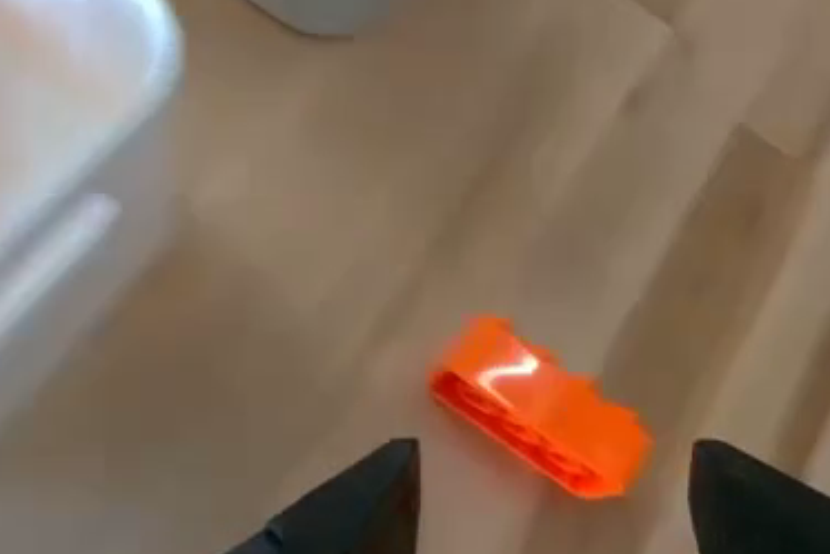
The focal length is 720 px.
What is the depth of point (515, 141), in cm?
26.5
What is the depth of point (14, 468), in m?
0.194
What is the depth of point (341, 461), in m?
0.219
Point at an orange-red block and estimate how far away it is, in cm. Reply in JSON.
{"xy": [541, 412], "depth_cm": 20.7}
